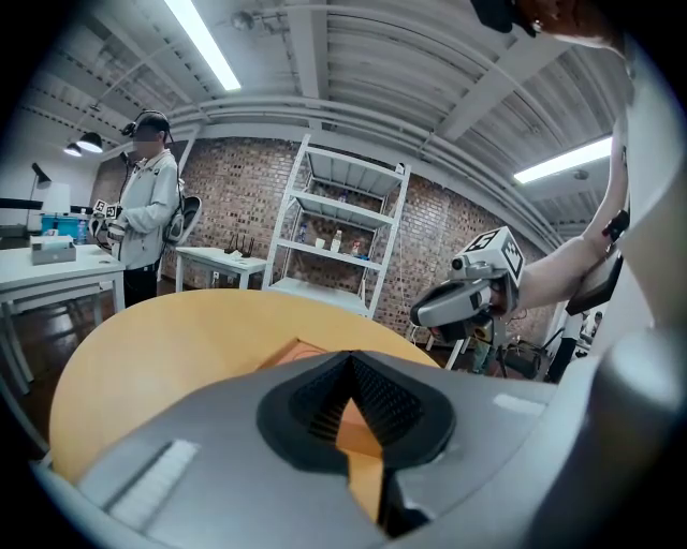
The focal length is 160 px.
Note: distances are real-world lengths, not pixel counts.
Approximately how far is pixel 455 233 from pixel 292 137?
2638mm

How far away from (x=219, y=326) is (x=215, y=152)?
309.3 centimetres

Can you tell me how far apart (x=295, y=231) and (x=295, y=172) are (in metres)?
0.814

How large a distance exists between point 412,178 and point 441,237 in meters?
0.912

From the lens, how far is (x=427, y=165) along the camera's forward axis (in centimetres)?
181.2

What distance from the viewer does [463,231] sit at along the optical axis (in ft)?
6.732

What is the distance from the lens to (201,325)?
37.2 centimetres

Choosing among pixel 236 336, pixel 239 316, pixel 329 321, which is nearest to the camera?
pixel 236 336

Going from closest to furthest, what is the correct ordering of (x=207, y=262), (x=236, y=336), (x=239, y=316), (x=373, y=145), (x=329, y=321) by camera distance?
(x=236, y=336), (x=239, y=316), (x=329, y=321), (x=207, y=262), (x=373, y=145)

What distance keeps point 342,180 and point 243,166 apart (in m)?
1.545

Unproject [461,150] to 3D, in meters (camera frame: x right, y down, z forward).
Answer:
(1.170, -1.246, 1.199)

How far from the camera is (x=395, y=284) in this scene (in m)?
2.091

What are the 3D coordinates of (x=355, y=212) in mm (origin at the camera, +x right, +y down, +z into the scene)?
(92, -543, 1402)

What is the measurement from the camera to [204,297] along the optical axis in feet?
1.736

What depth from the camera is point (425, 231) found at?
6.665 feet

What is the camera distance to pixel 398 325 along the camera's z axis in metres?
2.162

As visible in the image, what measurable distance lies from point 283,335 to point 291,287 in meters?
1.168

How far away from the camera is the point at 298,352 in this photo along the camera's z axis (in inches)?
11.80

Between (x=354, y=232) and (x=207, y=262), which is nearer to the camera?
(x=207, y=262)

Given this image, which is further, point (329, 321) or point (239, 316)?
point (329, 321)

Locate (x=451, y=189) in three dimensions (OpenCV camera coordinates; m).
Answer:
(1.469, -1.168, 1.871)

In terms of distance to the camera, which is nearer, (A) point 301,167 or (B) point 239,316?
(B) point 239,316

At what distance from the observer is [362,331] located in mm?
667
